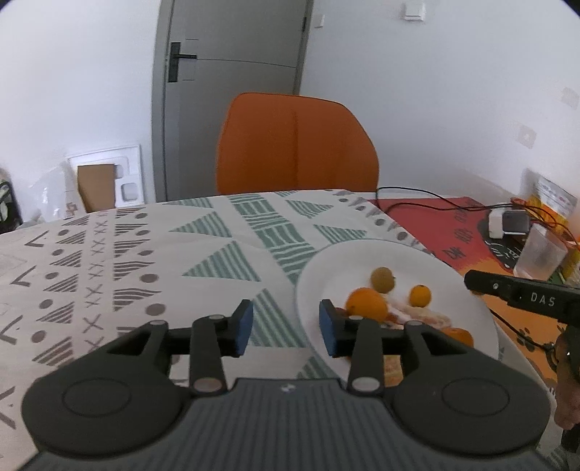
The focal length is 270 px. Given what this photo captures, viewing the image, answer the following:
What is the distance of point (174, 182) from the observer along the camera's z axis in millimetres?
1481

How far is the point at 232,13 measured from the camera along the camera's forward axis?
1.054 meters

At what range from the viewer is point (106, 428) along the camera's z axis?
0.037 meters

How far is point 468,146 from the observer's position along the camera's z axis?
26.17 inches

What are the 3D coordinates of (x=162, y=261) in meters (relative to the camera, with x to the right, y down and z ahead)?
(-0.135, 0.021, 0.270)

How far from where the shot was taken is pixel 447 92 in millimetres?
677

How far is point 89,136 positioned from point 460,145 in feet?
5.611

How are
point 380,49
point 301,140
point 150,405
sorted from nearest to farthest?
1. point 150,405
2. point 301,140
3. point 380,49

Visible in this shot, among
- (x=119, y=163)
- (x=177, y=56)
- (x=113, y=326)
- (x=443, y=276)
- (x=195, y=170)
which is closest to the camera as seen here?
(x=113, y=326)

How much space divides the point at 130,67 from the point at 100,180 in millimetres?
644

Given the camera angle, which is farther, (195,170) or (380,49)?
(195,170)

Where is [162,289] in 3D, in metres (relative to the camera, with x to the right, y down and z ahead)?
(-0.120, 0.045, 0.236)

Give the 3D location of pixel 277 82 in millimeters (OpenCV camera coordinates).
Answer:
(-59, -954, 1413)

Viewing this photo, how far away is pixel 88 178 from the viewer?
3.850ft

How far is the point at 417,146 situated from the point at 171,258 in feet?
2.995

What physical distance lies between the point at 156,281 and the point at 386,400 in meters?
0.244

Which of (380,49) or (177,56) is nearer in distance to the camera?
(380,49)

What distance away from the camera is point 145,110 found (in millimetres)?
1184

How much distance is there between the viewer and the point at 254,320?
0.745 feet

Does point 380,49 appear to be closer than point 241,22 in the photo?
Yes

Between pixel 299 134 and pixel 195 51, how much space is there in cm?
98.8

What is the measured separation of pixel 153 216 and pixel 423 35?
1038 mm

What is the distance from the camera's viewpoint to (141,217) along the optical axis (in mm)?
337
